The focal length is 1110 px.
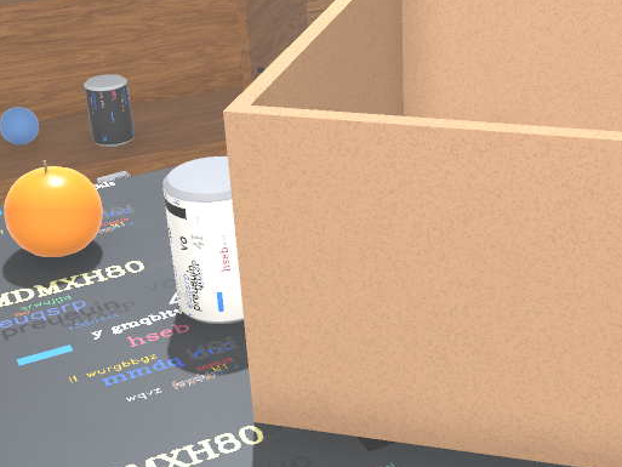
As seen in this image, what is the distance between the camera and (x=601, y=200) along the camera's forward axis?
594mm

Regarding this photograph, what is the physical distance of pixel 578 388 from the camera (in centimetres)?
65.3

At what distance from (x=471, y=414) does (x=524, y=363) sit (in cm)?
5.3

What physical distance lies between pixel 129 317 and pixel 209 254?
0.096 m

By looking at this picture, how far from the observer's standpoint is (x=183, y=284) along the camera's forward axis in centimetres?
84.6

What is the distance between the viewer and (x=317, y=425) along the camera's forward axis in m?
0.726

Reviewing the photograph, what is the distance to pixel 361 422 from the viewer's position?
71.4cm

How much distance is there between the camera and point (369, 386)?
699 millimetres

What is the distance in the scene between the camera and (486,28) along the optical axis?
97.0 centimetres

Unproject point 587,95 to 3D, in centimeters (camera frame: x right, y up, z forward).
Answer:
(24.3, 12.2, 96.9)

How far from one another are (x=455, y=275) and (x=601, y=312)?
0.086 m

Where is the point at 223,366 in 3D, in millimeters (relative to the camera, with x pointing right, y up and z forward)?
(-63, -96, 801)

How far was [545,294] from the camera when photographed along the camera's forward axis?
2.069 feet

